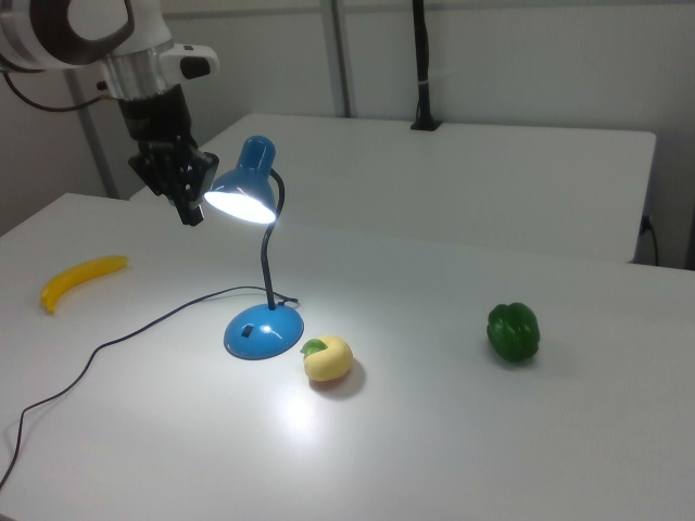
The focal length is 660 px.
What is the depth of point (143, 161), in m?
0.843
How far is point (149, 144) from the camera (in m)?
0.812
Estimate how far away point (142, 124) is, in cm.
76.2
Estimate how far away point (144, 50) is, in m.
0.718
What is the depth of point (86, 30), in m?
0.637
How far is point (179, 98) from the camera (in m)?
0.775
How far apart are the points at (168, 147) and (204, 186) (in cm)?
6.5
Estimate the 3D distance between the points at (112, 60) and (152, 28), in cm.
5.6
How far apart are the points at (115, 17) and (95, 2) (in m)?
0.025
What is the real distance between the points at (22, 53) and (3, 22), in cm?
3.1
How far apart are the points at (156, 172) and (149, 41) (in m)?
0.166
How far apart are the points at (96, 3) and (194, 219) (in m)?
0.294
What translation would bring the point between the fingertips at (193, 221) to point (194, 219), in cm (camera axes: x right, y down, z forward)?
0.5, -0.2, -1.5
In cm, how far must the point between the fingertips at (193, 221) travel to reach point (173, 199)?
4.2
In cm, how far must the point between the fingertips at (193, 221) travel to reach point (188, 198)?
4.8
